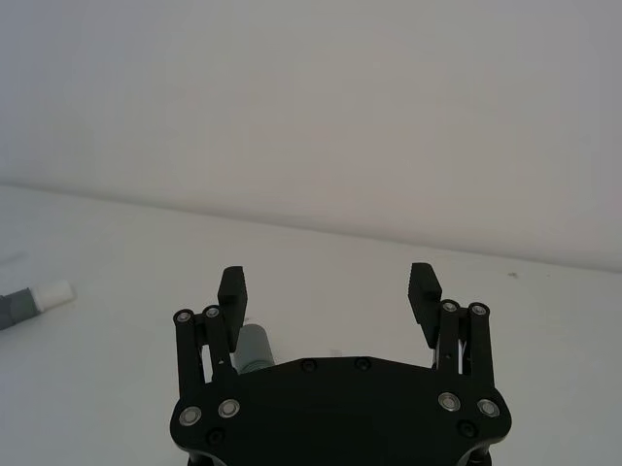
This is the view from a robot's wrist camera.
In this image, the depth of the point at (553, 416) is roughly 25.9 centimetres.
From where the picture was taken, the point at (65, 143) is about 49.2 centimetres away.
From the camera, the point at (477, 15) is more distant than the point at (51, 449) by 9.6 centimetres.
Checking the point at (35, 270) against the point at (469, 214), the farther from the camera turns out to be the point at (469, 214).
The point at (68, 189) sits 52.8 centimetres from the camera.
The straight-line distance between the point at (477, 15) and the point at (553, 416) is 32.1 centimetres.
